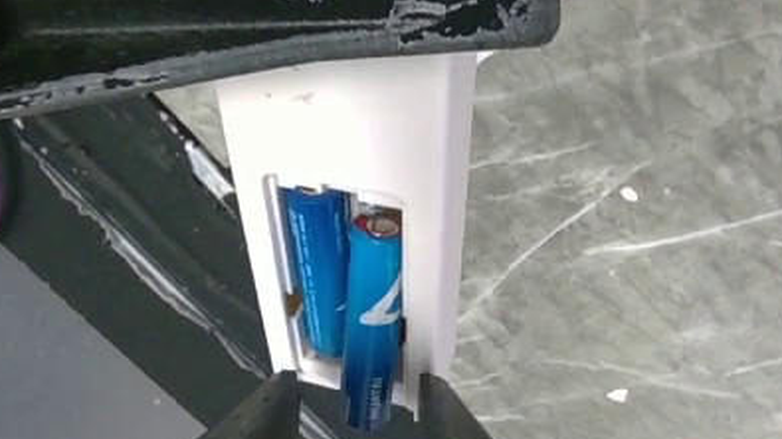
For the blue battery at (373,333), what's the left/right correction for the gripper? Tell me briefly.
Around 0.004 m to the right.

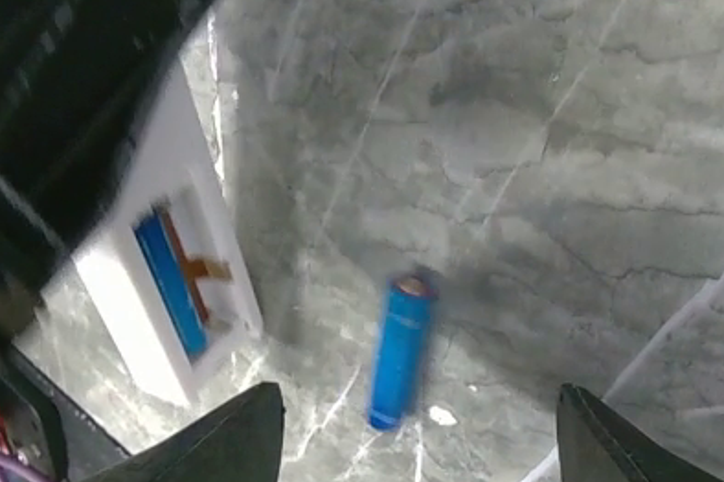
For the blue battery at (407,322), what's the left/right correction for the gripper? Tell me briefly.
Around 0.003 m to the left.

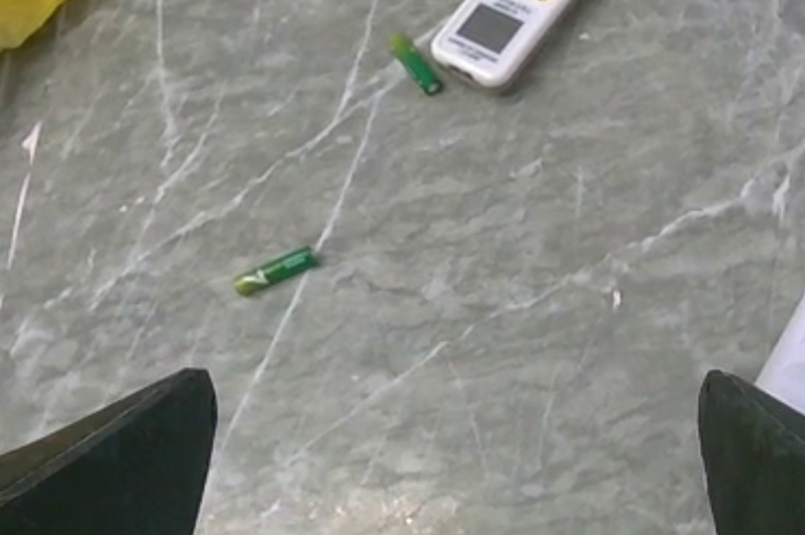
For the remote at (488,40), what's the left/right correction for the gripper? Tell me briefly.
Around 0.006 m to the right.

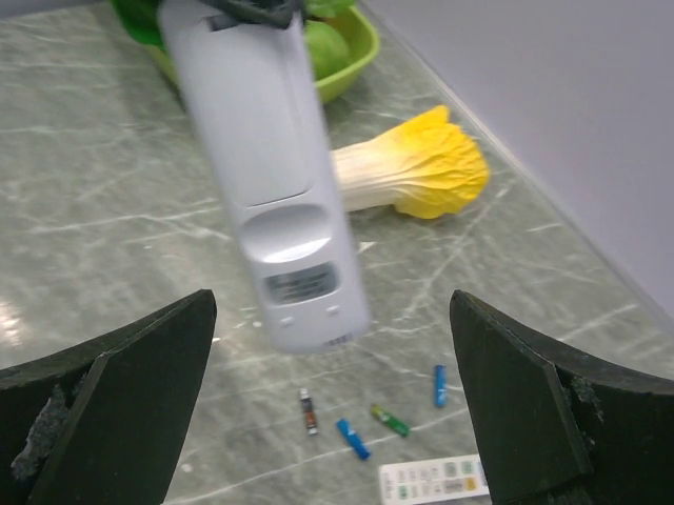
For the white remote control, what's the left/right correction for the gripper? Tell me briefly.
Around 0.071 m to the right.

